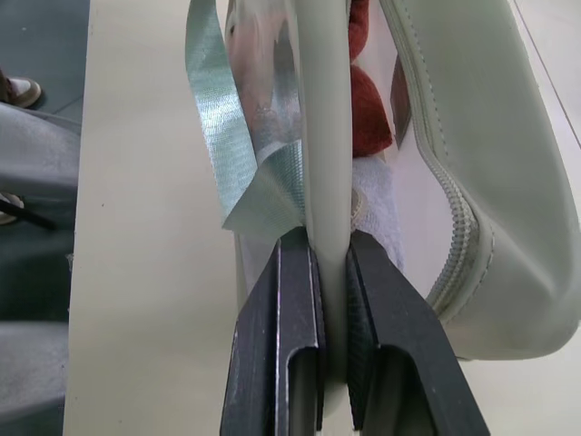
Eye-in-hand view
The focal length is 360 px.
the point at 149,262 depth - 22 cm
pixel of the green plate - not in this picture
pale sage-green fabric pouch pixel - 471,164
